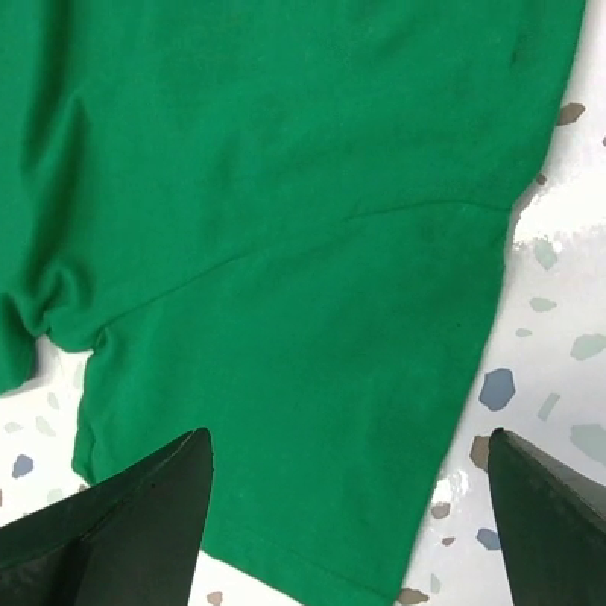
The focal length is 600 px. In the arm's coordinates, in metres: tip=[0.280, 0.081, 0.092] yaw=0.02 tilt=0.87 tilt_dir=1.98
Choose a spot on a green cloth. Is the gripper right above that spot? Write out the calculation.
Green cloth: pixel (242, 198)
Spot straight below the gripper: (439, 405)
Gap right in the picture: about -0.082 m
Gap up in the picture: about 0.081 m
Picture right, in the arm's axes = (cos(yaw), sin(yaw)) = (cos(0.02), sin(0.02)) = (1.000, 0.020)
Picture up, in the arm's axes = (-sin(yaw), cos(yaw)) = (-0.020, 1.000)
Move = gap right * picture right + gap up * picture up = -0.082 * (1.000, 0.020) + 0.081 * (-0.020, 1.000) = (-0.084, 0.079) m
Target = tip + move = (0.280, 0.081) + (-0.084, 0.079) = (0.196, 0.160) m
Distance to move = sqrt((-0.084)^2 + 0.079^2) = 0.115 m
Lined up (within 0.02 m)? 0.115 >= 0.02, so no
